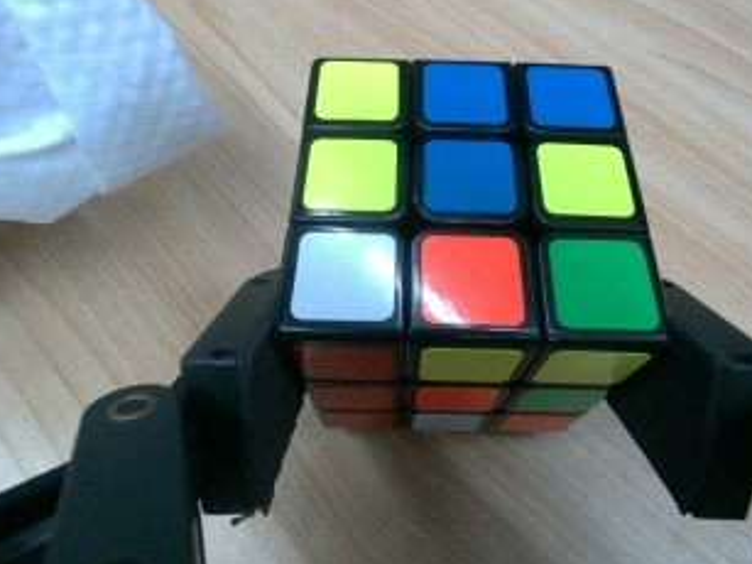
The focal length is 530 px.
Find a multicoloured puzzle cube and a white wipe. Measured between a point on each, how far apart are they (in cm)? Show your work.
Multicoloured puzzle cube: pixel (471, 315), depth ~ 6.6 cm
White wipe: pixel (52, 64), depth ~ 8.4 cm
Offset across the image ~ 7.5 cm
Depth offset = 8.4 - 6.6 = 1.8 cm
Straight-line distance = sqrt(offset across the image**2 + depth offset**2) = sqrt(7.5**2 + 1.8**2) = 7.7 cm
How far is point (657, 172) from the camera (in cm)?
16.7
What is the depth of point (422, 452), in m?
0.13
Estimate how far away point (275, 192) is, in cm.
15.9
